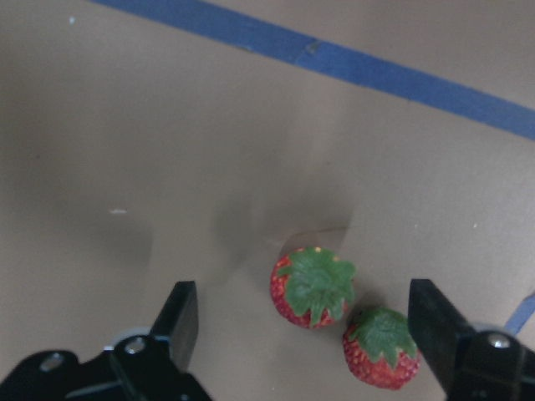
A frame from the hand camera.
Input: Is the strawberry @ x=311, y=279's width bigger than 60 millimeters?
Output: No.
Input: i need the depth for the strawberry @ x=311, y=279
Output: Roughly 13.7 centimeters.
